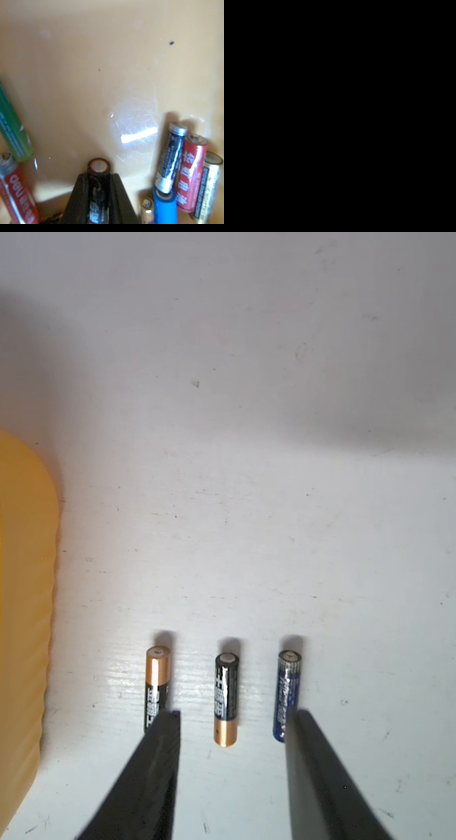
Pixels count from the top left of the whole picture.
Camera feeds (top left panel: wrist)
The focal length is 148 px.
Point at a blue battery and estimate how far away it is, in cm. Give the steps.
Location: (164, 208)
Edges: (154, 210), (176, 209)
Apparent size = sqrt((176 - 154)**2 + (210 - 209)**2) = 22 px
True size ~ 1.4 cm
Distance = focal length * true size / apparent size = 148 * 1.4 / 22 = 9.4 cm
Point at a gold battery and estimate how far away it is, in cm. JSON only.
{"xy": [207, 186], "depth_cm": 9.2}
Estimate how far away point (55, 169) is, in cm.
9.4
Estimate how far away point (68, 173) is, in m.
0.095
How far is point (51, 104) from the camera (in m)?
0.083
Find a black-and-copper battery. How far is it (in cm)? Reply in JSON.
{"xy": [98, 170], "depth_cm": 8.3}
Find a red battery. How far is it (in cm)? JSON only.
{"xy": [12, 192], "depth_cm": 8.2}
